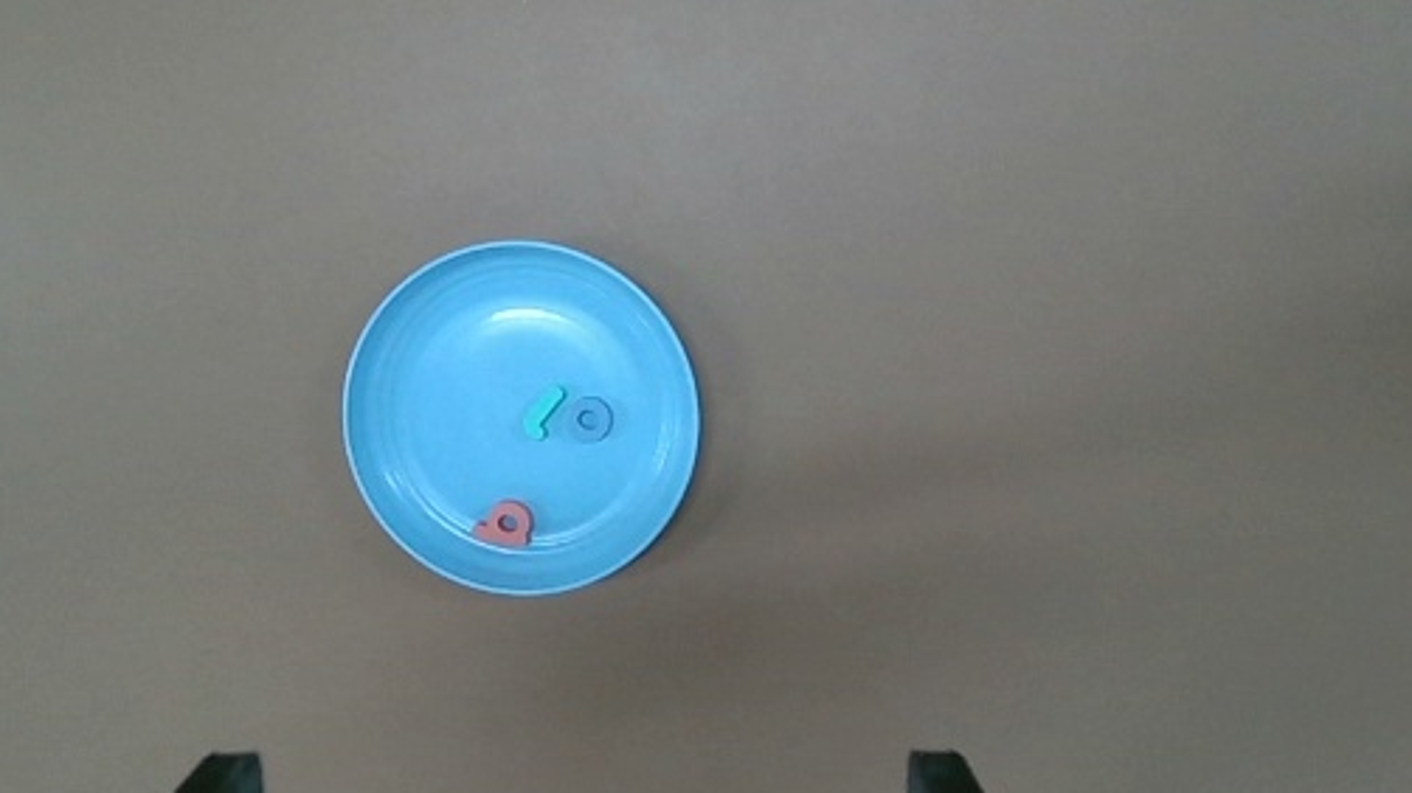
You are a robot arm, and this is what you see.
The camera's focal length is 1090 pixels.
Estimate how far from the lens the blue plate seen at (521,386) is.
about 614 millimeters
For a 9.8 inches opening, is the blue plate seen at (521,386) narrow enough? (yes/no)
yes
